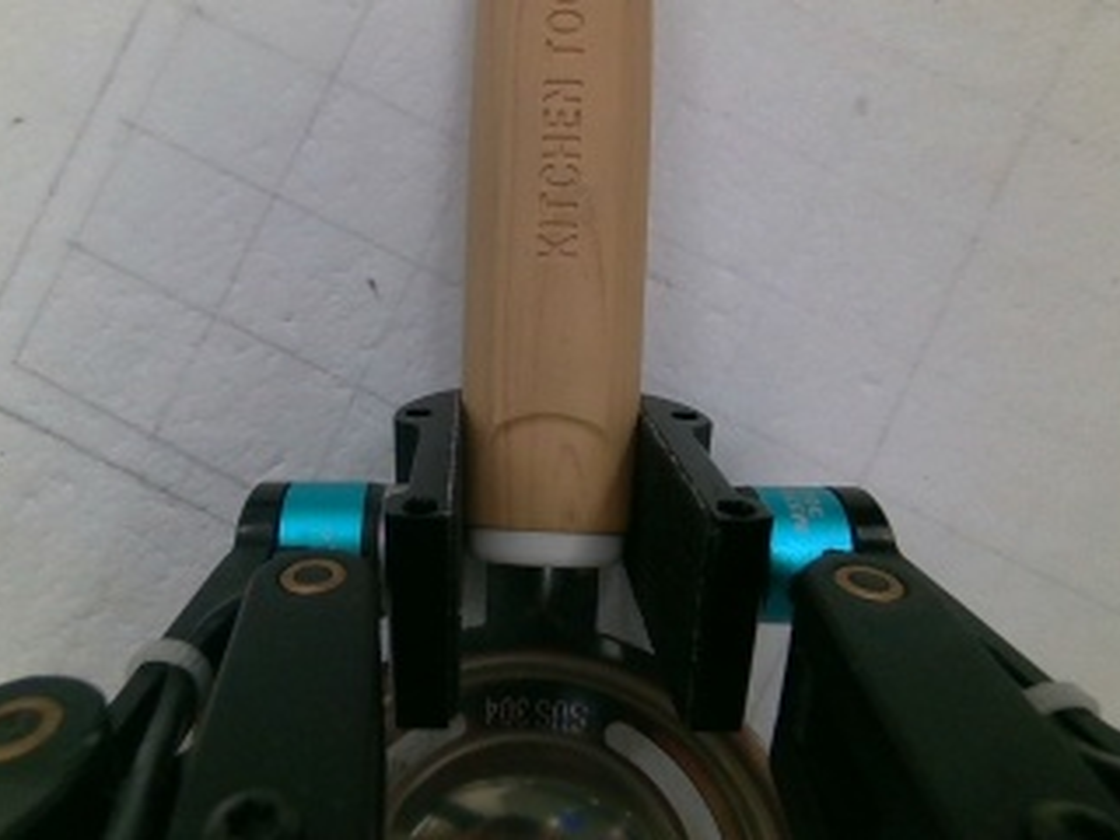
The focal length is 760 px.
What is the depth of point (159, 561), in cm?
10.6
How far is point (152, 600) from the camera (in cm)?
10.6
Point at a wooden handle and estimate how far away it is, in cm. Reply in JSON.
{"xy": [561, 71], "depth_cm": 8.1}
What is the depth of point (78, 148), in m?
0.11
